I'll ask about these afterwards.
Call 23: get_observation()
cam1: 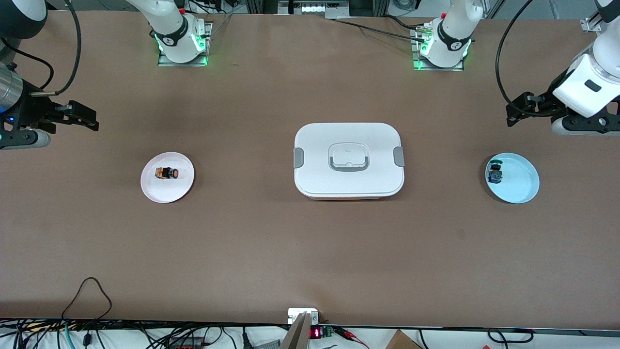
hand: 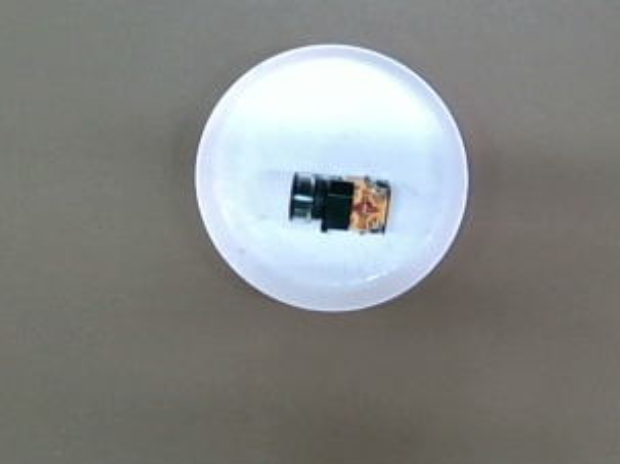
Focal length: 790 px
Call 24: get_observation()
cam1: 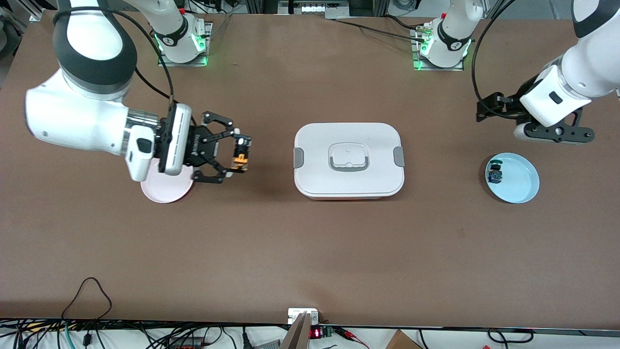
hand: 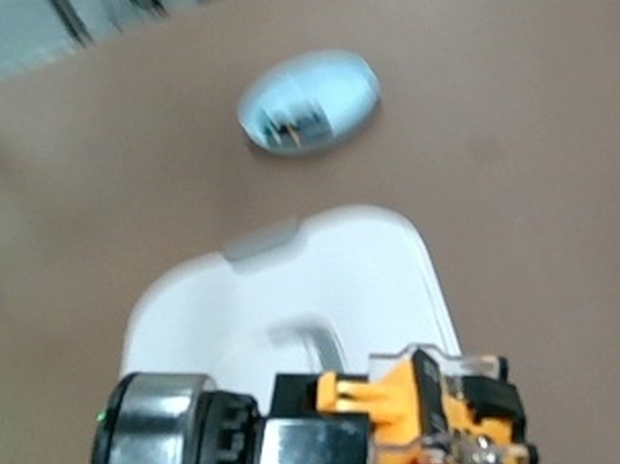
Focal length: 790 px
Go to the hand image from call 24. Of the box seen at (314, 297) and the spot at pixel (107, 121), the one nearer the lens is the box seen at (314, 297).
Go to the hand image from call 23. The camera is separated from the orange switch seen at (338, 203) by 20.9 in.
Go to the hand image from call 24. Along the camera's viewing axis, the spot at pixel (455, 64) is 40.1 in out.
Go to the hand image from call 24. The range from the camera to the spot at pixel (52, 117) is 51.2 in.
